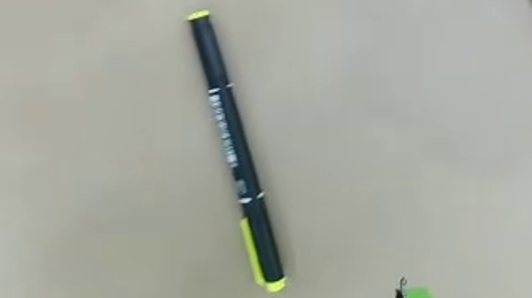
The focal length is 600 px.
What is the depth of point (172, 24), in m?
0.27
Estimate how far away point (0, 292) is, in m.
0.30
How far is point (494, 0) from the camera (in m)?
0.25
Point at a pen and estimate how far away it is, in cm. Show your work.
Position in the image: (257, 233)
Endpoints: (201, 12), (273, 291)
Span in the image = √((273 − 201)² + (291 − 12)²) = 288 px
True span ≈ 13.2 cm
Depth = focal length × true span / span in the image = 600 × 13.2 / 288 = 27.5 cm
